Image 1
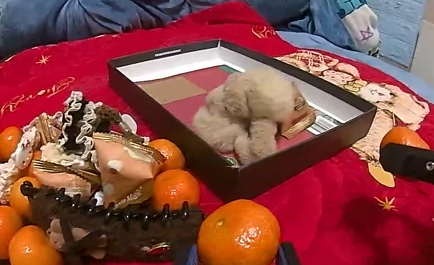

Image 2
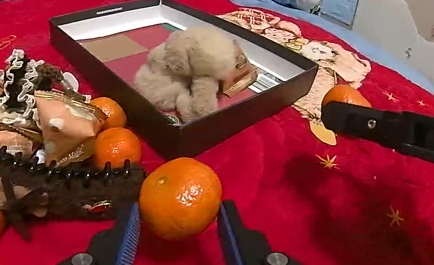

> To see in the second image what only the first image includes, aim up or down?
up
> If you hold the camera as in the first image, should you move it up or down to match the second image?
down
